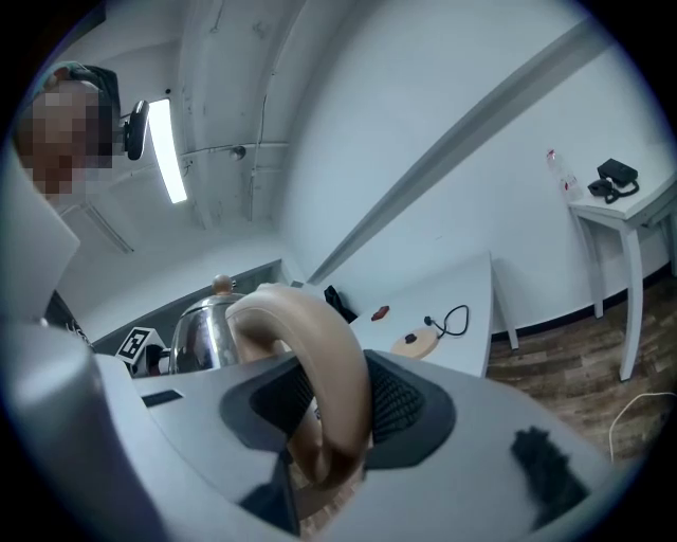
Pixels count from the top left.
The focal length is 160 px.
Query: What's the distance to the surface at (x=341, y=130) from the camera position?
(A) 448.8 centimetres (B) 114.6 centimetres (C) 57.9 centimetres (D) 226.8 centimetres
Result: B
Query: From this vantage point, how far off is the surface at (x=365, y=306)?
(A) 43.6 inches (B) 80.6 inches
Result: B
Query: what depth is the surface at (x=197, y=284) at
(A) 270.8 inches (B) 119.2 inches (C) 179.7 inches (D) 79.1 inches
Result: D
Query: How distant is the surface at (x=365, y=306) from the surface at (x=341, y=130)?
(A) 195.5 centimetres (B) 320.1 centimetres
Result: A
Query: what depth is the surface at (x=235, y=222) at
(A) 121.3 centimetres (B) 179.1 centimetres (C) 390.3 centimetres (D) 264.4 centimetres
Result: D
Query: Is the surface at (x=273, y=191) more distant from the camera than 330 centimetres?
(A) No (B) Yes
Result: A
